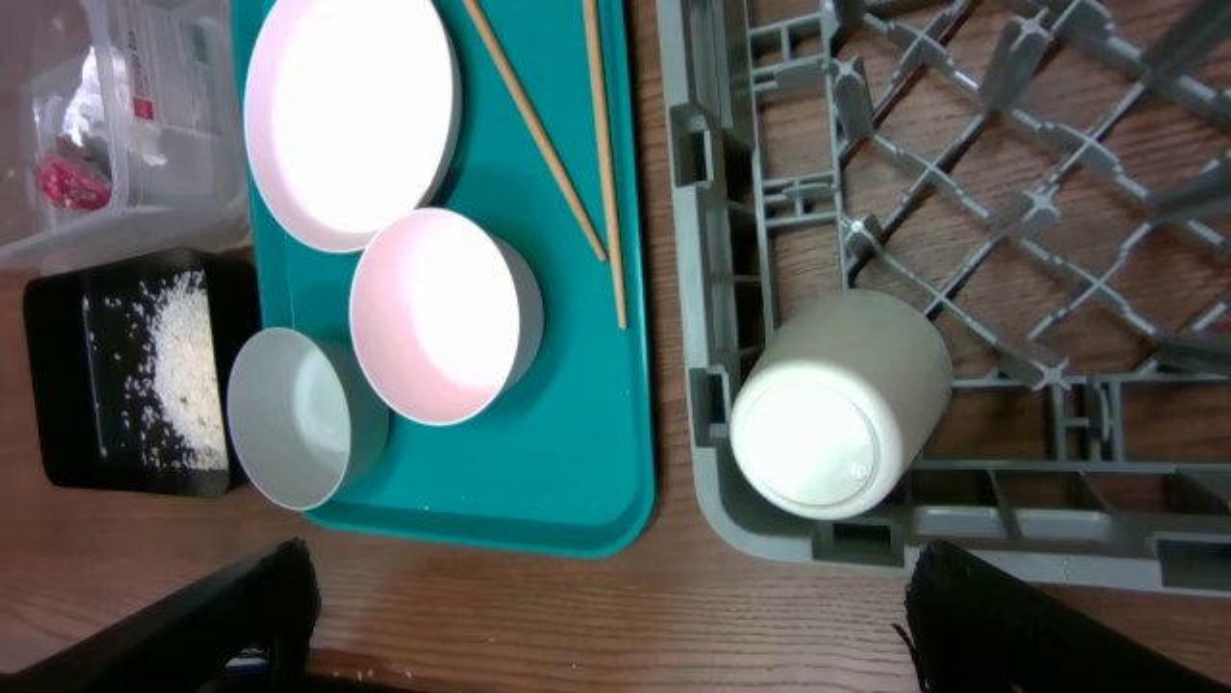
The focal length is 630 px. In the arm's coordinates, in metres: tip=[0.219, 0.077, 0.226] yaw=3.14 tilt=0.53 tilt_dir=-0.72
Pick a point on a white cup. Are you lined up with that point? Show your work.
White cup: pixel (843, 393)
Spot straight below the gripper: (762, 420)
Offset right in the picture ≈ 0.025 m
Offset up in the picture ≈ 0.010 m
Picture right, in the arm's axes = (cos(yaw), sin(yaw)) = (cos(3.14), sin(3.14)) = (-1.000, 0.002)
Picture up, in the arm's axes = (-sin(yaw), cos(yaw)) = (-0.002, -1.000)
Move = offset right × picture right + offset up × picture up = 0.025 × (-1.000, 0.002) + 0.010 × (-0.002, -1.000) = (-0.025, -0.010) m
New position = tip + move = (0.219, 0.077) + (-0.025, -0.010) = (0.194, 0.067) m
Distance to move = √((-0.025)² + (-0.010)²) = 0.027 m
Lined up (within 0.02 m)? 0.027 ≥ 0.02, so no
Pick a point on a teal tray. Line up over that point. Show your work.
Teal tray: pixel (527, 480)
Spot straight below the gripper: (762, 420)
Offset right in the picture ≈ -0.162 m
Offset up in the picture ≈ -0.074 m
Picture right, in the arm's axes = (cos(yaw), sin(yaw)) = (cos(3.14), sin(3.14)) = (-1.000, 0.002)
Picture up, in the arm's axes = (-sin(yaw), cos(yaw)) = (-0.002, -1.000)
Move = offset right × picture right + offset up × picture up = -0.162 × (-1.000, 0.002) + (-0.074) × (-0.002, -1.000) = (0.162, 0.074) m
New position = tip + move = (0.219, 0.077) + (0.162, 0.074) = (0.381, 0.151) m
Distance to move = √(0.162² + 0.074²) = 0.178 m
Lined up already (within 0.02 m)? 0.178 ≥ 0.02, so no
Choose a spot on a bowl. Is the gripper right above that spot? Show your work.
Bowl: pixel (447, 301)
Spot straight below the gripper: (762, 420)
Offset right in the picture ≈ -0.213 m
Offset up in the picture ≈ 0.035 m
Picture right, in the arm's axes = (cos(yaw), sin(yaw)) = (cos(3.14), sin(3.14)) = (-1.000, 0.002)
Picture up, in the arm's axes = (-sin(yaw), cos(yaw)) = (-0.002, -1.000)
Move = offset right × picture right + offset up × picture up = -0.213 × (-1.000, 0.002) + 0.035 × (-0.002, -1.000) = (0.213, -0.035) m
New position = tip + move = (0.219, 0.077) + (0.213, -0.035) = (0.432, 0.042) m
Distance to move = √(0.213² + (-0.035)²) = 0.216 m
Lined up (within 0.02 m)? 0.216 ≥ 0.02, so no
